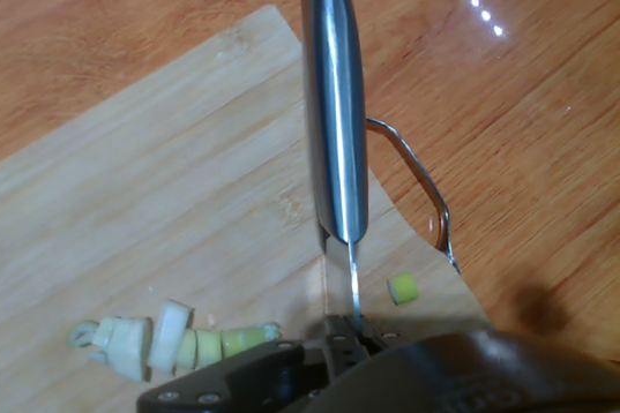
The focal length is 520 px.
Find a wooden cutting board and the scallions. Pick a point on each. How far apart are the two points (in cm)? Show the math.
Wooden cutting board: at (54, 219), depth ≈ 27.1 cm
Scallions: at (174, 344), depth ≈ 25.5 cm
Difference in the image plane ≈ 8.9 cm
Depth difference = 27.1 - 25.5 = 1.6 cm
Total distance = √(difference in the image plane² + depth difference²) = √(8.9² + 1.6²) = 9.0 cm
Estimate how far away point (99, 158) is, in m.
0.277
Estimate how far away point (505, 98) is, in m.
0.302
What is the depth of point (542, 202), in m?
0.295
